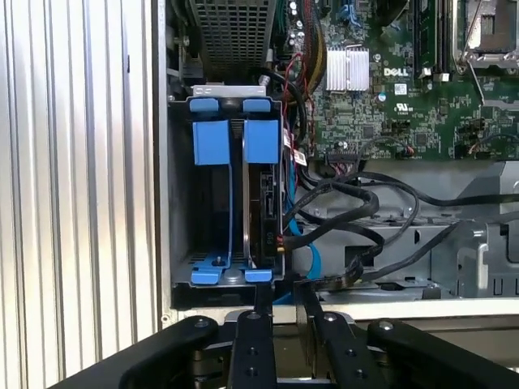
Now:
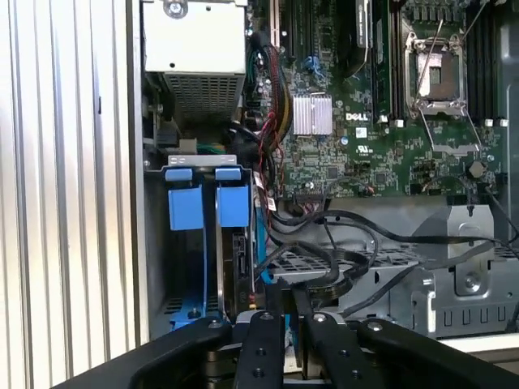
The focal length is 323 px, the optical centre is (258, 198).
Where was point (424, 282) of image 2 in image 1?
[475, 234]
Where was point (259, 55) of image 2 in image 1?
[291, 4]
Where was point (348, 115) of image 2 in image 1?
[386, 70]
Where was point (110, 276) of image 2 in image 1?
[136, 235]
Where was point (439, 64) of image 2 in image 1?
[493, 12]
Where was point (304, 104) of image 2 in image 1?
[338, 57]
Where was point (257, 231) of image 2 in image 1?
[286, 183]
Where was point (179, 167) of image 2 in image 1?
[205, 97]
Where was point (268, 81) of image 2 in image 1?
[300, 33]
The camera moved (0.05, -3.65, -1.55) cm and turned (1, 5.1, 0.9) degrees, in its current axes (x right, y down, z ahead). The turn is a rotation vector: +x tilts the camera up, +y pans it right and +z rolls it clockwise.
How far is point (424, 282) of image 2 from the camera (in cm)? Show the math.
Match in image 1: (475, 234)
Lens distortion: small
With the camera's turn undone = (475, 234) rotated by (-1, -5.1, -0.9) degrees = (436, 235)
Parallax in y = 235 - 282 = -47 px
Pixels from centre = 235 - 198 = 37 px
Depth = (focal length × move down - pixels from centre × move ahead) / parallax = (323 × (-3.65) - 37 × (-1.55)) / (-47) = (-1178.95 - (-57.35)) / (-47) = -1121.6 / (-47) = 23.9 cm
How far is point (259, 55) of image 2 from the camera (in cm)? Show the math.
Match in image 1: (291, 4)
Lens distortion: small
With the camera's turn undone = (291, 4) rotated by (-1, -5.1, -0.9) degrees = (259, 12)
Parallax in y = 12 - 55 = -43 px
Pixels from centre = 12 - 198 = -186 px
Depth = (focal length × move down - pixels from centre × move ahead) / parallax = (323 × (-3.65) - (-186) × (-1.55)) / (-43) = (-1178.95 - 288.3) / (-43) = -1467.25 / (-43) = 34.1 cm
